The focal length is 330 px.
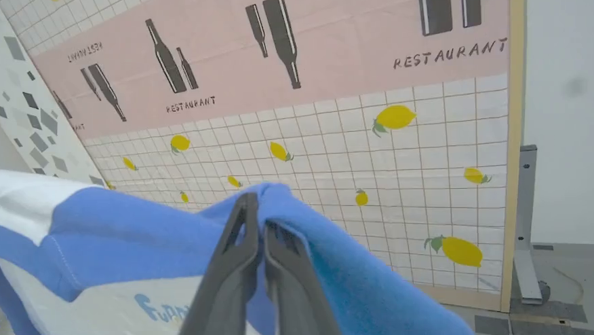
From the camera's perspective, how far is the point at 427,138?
709mm

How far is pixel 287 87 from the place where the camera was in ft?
2.471

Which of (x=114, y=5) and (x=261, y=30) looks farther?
(x=114, y=5)

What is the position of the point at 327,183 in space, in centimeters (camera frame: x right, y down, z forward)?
(7.4, 4.0, 85.7)

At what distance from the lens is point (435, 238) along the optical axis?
83.3 cm

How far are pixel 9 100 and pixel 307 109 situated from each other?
124.6 cm

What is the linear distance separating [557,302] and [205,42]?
3.356ft

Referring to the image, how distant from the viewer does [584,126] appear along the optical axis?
780 millimetres

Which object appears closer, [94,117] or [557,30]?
[557,30]

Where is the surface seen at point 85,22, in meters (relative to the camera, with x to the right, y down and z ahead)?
(-0.570, -0.396, 0.838)

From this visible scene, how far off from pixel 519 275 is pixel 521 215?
0.479 feet

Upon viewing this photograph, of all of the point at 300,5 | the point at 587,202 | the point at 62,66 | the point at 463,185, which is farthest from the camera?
the point at 62,66

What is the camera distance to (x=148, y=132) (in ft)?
3.243

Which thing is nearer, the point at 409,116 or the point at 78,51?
the point at 409,116

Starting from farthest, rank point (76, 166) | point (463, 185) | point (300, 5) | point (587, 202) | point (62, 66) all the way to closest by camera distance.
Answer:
point (76, 166) > point (62, 66) > point (587, 202) > point (463, 185) > point (300, 5)

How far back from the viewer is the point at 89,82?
959 millimetres

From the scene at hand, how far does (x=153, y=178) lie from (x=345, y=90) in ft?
2.412

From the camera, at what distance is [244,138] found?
0.872 meters

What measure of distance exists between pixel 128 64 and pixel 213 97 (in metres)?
0.272

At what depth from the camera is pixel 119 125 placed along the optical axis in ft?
3.338

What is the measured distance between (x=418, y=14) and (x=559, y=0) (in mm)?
297

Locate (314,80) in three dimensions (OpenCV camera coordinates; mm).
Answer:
(35, -184, 726)

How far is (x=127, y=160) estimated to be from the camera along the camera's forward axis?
3.603ft
